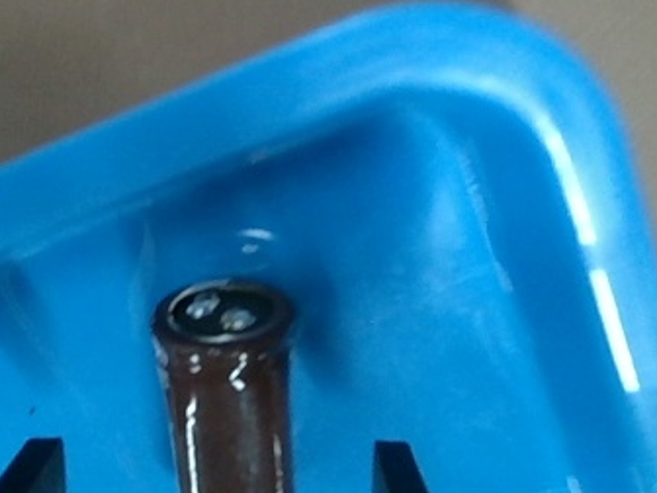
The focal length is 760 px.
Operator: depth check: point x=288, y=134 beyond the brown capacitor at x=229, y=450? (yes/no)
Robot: No.
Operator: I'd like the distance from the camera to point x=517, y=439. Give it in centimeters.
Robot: Around 19 centimeters.
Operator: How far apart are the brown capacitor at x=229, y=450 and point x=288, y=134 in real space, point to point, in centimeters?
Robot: Around 7 centimeters.
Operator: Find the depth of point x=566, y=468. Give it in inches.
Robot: Around 8 inches.
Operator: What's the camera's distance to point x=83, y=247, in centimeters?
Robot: Around 16 centimeters.
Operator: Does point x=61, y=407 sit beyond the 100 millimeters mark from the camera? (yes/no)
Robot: Yes.
